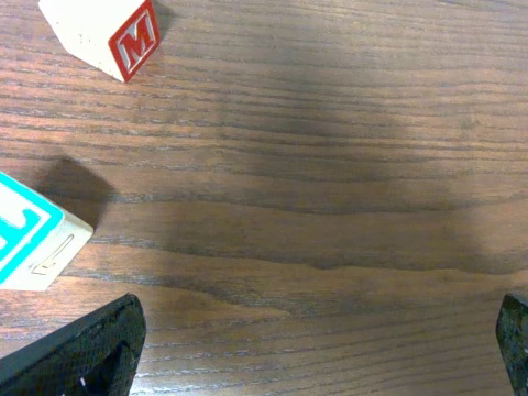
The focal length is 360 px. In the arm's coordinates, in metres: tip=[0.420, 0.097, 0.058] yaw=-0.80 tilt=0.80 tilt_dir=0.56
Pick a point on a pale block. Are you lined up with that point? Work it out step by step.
Pale block: pixel (28, 237)
Going straight down, the gripper lands at: (281, 326)
Gap right in the picture: about -0.090 m
Gap up in the picture: about 0.026 m
Picture right, in the arm's axes = (cos(yaw), sin(yaw)) = (cos(-0.80), sin(-0.80)) = (0.697, -0.717)
Picture up, in the arm's axes = (-sin(yaw), cos(yaw)) = (0.717, 0.697)
Move = gap right * picture right + gap up * picture up = -0.090 * (0.697, -0.717) + 0.026 * (0.717, 0.697) = (-0.044, 0.083) m
New position = tip + move = (0.420, 0.097) + (-0.044, 0.083) = (0.376, 0.180) m
Length of the move = sqrt((-0.044)^2 + 0.083^2) = 0.094 m
Lined up (within 0.02 m)? 0.094 >= 0.02, so no
